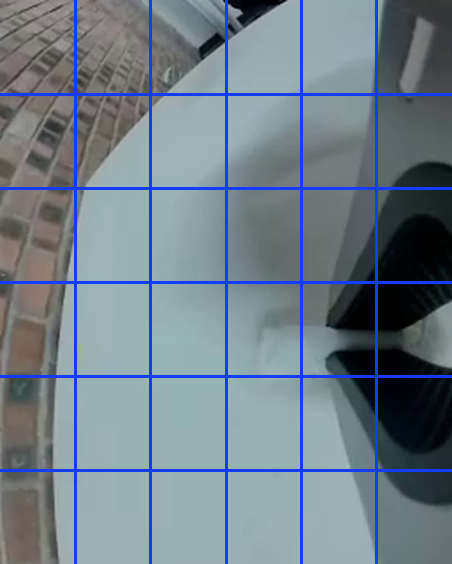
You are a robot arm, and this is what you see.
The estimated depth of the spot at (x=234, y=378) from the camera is 15.8cm.
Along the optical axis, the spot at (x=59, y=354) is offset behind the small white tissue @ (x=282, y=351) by 23.1cm.
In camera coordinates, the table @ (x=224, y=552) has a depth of 10.9cm.
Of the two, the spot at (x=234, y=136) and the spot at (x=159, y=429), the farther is the spot at (x=234, y=136).
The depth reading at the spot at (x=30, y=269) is 36.8cm.
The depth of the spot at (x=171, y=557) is 12.3cm.
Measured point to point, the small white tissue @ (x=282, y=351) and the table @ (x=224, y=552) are 13.4cm apart.
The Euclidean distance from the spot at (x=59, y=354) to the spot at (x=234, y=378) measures 31.8cm.
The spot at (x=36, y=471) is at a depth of 23.8cm.
